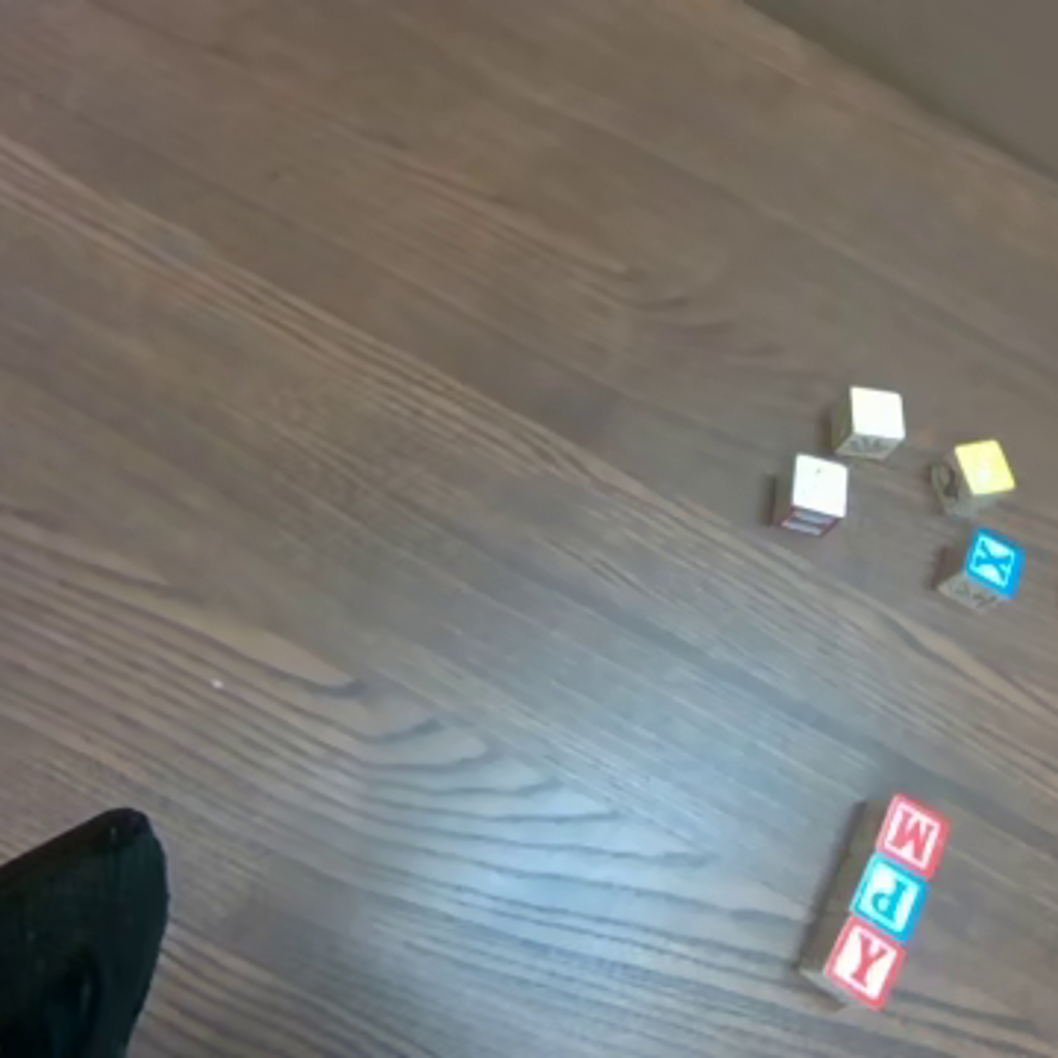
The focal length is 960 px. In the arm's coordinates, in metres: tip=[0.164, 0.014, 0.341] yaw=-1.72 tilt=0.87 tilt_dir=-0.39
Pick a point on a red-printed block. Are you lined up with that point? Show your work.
Red-printed block: pixel (915, 833)
Where the gripper would land, going straight down: (425, 898)
Gap right in the image ≈ 0.219 m
Gap up in the image ≈ 0.031 m
Image right, in the arm's axes = (cos(yaw), sin(yaw)) = (cos(-1.72), sin(-1.72)) = (-0.149, -0.989)
Image up, in the arm's axes = (-sin(yaw), cos(yaw)) = (0.989, -0.149)
Move = gap right * image right + gap up * image up = 0.219 * (-0.149, -0.989) + 0.031 * (0.989, -0.149) = (-0.002, -0.221) m
New position = tip + move = (0.164, 0.014) + (-0.002, -0.221) = (0.162, -0.207) m
Distance to move = sqrt((-0.002)^2 + (-0.221)^2) = 0.221 m
Lined up (within 0.02 m)? 0.221 >= 0.02, so no
